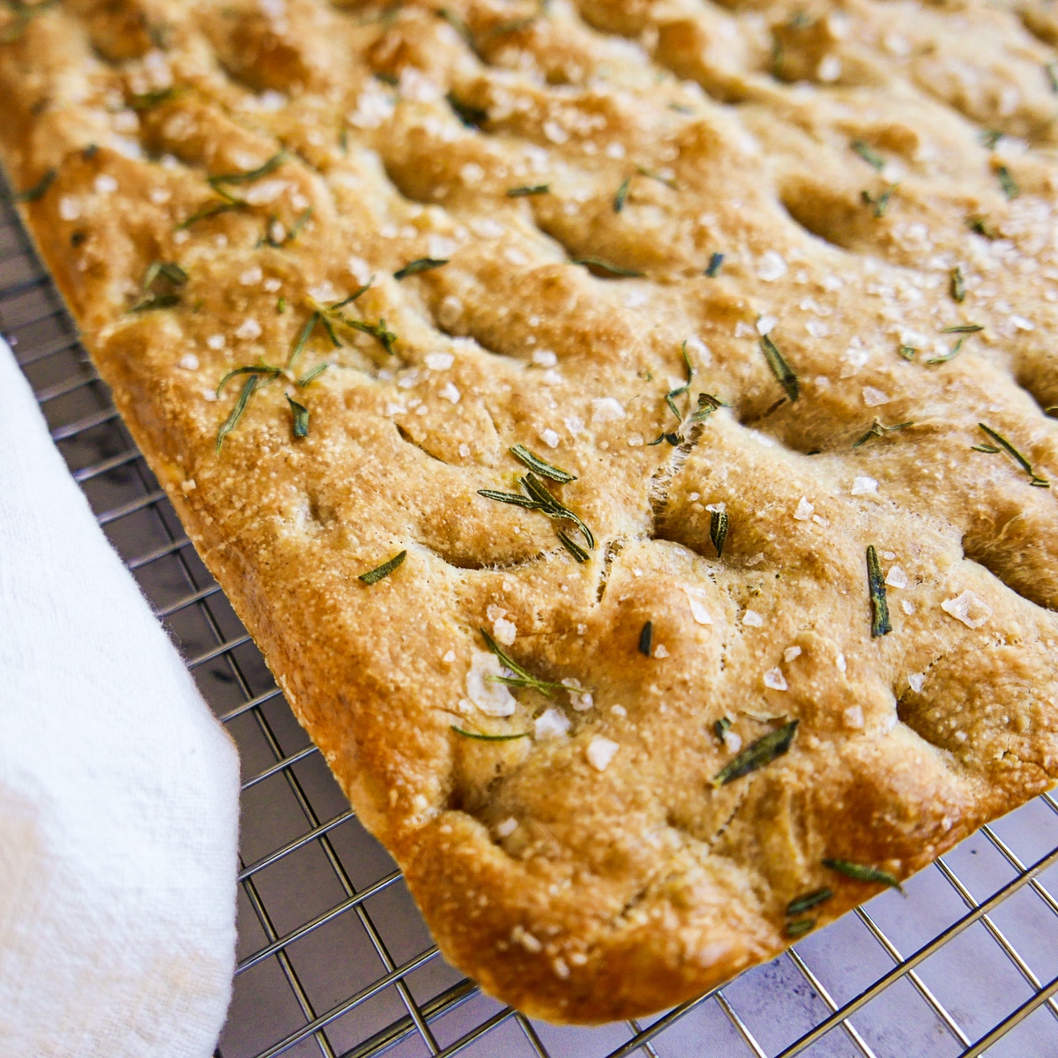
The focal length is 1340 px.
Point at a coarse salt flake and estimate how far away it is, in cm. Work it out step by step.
Location: (488, 687)
Edge pixels: (475, 650), (499, 715)
Size in the image = √((499 − 475)² + (715 − 650)²) = 69 px
Physical size ≈ 1.2 cm
Depth = focal length × physical size ÷ size in the image = 1340 × 1.2 ÷ 69 = 23.3 cm
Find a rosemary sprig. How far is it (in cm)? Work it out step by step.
Location: (877, 596)
Edge pixels: (871, 544), (882, 635)
Size in the image = √((882 − 871)² + (635 − 544)²) = 92 px
Physical size ≈ 1.6 cm
Depth = focal length × physical size ÷ size in the image = 1340 × 1.6 ÷ 92 = 23.3 cm
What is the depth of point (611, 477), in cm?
25.0
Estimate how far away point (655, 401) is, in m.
0.26
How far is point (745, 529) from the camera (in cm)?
24.6
